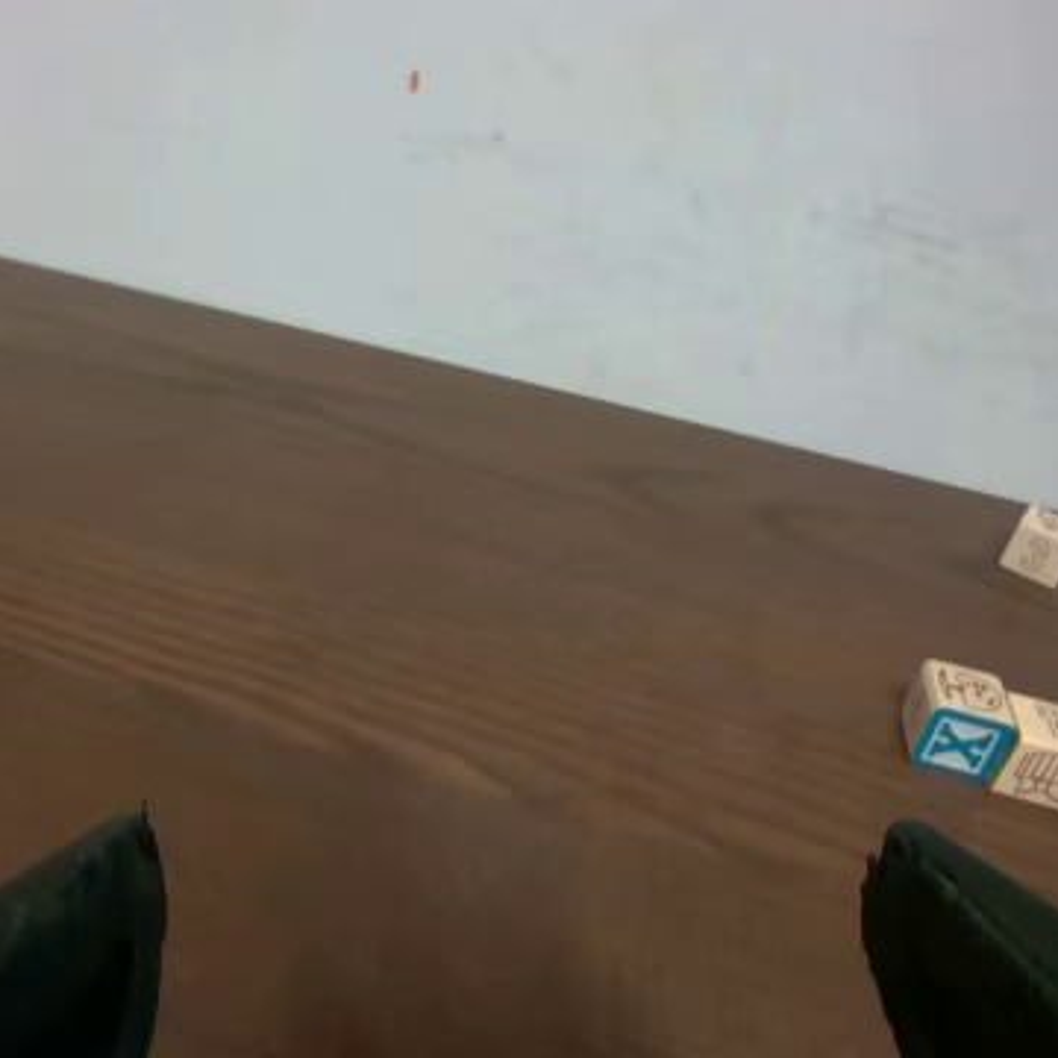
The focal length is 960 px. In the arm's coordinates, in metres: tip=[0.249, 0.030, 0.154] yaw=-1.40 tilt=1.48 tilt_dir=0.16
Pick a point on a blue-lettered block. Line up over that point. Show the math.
Blue-lettered block: at (959, 718)
Where the gripper would land: below the picture
Error right in the picture ≈ 0.194 m
Error up in the picture ≈ 0.205 m
Picture right, in the arm's axes = (cos(yaw), sin(yaw)) = (cos(-1.40), sin(-1.40)) = (0.170, -0.985)
Picture up, in the arm's axes = (-sin(yaw), cos(yaw)) = (0.985, 0.170)
Move = error right · picture right + error up · picture up = 0.194 · (0.170, -0.985) + 0.205 · (0.985, 0.170) = (0.235, -0.156) m
New position = tip + move = (0.249, 0.030) + (0.235, -0.156) = (0.484, -0.126) m
Distance to move = √(0.235² + (-0.156)²) = 0.282 m
Already lined up (within 0.02 m)? 0.282 ≥ 0.02, so no
